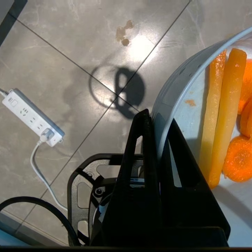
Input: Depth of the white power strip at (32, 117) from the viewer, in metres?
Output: roughly 0.726 m
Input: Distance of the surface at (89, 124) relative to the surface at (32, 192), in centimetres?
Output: roughly 33.6 cm
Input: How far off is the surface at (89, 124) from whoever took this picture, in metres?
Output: roughly 0.767 m
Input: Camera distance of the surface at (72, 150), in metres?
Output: roughly 0.791 m
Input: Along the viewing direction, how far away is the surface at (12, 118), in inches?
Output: roughly 29.8 in
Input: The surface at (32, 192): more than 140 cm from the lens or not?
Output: no
